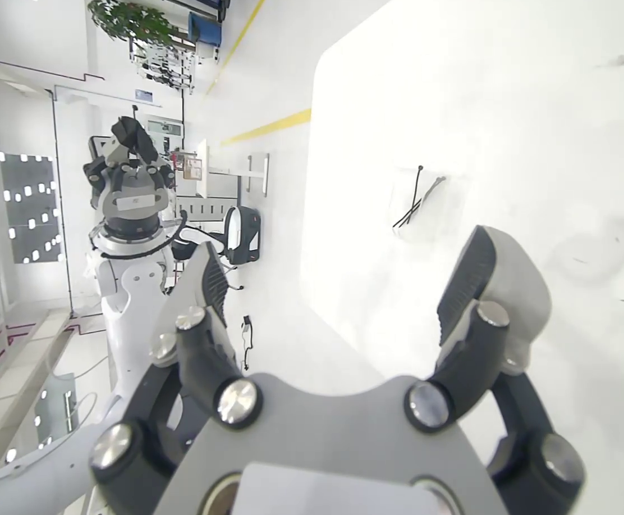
Between the spot at pixel <264, 39> and the spot at pixel <307, 27>, the one that lies farther from the camera is the spot at pixel <264, 39>.
The spot at pixel <237, 323> lies at roughly 4.24 m from the camera.
The photo places the spot at pixel <127, 387> at a depth of 0.48 m.
